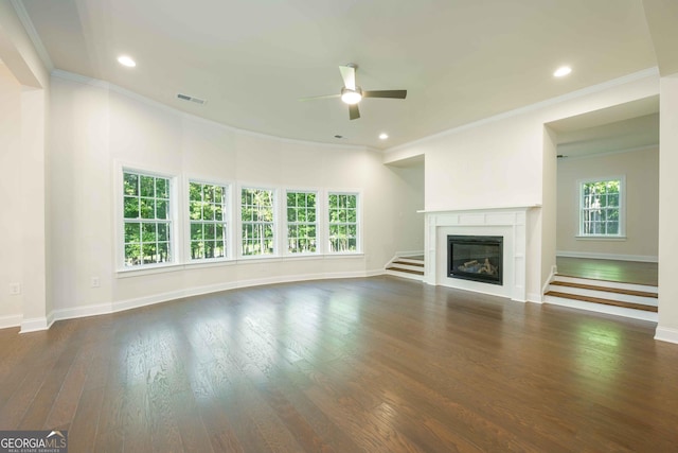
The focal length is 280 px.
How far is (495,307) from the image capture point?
452 centimetres

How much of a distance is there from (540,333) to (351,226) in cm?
468

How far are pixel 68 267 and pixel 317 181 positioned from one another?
15.2 feet

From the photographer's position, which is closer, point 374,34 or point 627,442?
point 627,442

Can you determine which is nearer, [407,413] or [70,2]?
[407,413]

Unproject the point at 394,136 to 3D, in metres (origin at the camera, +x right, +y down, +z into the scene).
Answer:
(1.26, -2.03, 6.41)

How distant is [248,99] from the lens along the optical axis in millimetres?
4414

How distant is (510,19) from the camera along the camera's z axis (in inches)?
107

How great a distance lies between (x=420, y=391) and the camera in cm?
218

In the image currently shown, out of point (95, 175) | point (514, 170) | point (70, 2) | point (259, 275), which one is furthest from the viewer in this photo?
point (259, 275)

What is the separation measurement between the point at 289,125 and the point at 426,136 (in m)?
3.08

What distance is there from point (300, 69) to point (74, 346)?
157 inches

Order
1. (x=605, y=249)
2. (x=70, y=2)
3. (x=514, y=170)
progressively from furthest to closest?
(x=605, y=249)
(x=514, y=170)
(x=70, y=2)

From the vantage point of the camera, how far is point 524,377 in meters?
2.39

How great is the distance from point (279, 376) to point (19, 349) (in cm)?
280

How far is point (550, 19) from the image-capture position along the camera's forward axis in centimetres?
272

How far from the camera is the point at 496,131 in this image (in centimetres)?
527

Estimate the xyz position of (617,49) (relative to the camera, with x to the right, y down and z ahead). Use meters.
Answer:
(3.13, -1.99, 3.20)

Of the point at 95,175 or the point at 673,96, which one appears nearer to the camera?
the point at 673,96

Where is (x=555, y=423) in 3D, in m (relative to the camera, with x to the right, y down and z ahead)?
(1.39, 1.26, 1.81)

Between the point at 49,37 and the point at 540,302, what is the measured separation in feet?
24.3

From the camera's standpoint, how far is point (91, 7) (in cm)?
258

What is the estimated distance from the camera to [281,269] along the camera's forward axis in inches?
255
